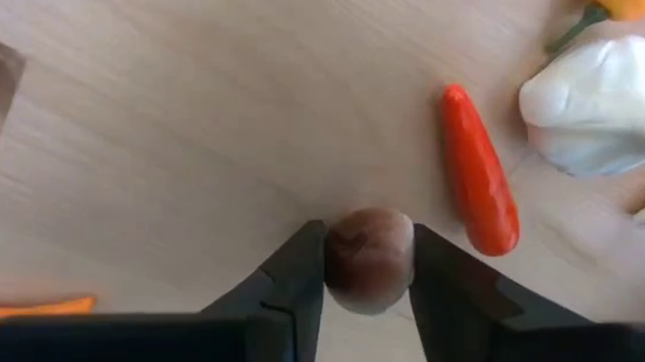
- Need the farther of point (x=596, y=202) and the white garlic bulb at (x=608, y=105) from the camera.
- Point (x=596, y=202)
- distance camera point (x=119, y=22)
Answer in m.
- 0.080 meters
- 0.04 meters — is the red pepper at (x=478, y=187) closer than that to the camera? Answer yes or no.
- No
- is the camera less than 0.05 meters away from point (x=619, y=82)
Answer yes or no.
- No
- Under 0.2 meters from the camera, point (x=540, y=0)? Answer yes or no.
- Yes
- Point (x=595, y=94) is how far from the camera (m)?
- 0.084 meters
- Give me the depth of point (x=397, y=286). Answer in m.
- 0.094 meters
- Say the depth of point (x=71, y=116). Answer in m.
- 0.089 meters
